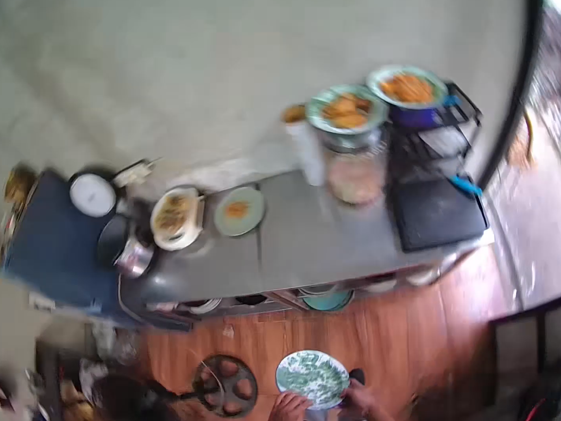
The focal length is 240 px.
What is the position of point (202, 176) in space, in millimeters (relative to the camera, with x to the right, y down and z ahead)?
(-323, -142, 972)

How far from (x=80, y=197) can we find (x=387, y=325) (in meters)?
1.758

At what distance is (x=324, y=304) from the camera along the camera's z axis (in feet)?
3.798

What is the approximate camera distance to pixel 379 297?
1.298 meters

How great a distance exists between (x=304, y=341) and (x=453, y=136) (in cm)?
133.6

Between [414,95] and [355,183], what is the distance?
1.073 feet

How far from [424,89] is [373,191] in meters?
0.373

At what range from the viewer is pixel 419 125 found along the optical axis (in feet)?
1.998

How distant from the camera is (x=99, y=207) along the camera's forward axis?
2.843 ft

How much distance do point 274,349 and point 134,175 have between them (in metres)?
1.263

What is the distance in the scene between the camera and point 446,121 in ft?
1.997

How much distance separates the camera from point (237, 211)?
0.918 metres

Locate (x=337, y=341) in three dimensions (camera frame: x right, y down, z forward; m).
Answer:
(0.345, 0.781, 1.275)

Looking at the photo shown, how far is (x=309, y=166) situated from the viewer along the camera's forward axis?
803mm

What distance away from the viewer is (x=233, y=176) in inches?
39.20

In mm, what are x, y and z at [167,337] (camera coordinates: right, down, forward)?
(-859, 990, 1545)

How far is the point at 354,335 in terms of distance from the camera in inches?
49.48

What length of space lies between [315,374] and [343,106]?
0.764 meters
